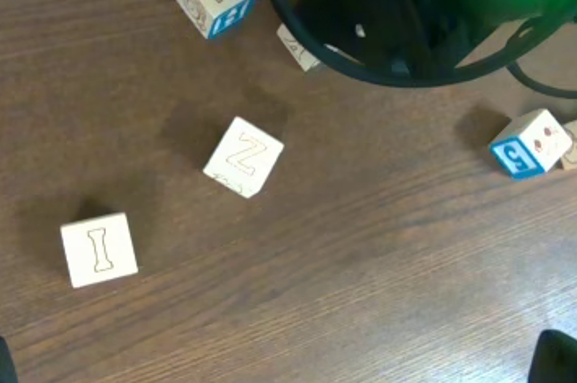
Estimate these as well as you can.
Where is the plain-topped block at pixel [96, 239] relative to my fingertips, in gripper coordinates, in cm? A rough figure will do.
left 8 centimeters; down 6 centimeters; forward 14 centimeters
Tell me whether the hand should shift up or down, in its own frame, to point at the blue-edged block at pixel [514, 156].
down
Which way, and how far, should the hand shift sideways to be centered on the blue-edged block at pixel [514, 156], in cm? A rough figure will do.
right 15 centimeters
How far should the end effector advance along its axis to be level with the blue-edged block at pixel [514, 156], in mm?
236 millimeters
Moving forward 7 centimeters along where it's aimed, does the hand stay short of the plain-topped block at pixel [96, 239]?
yep
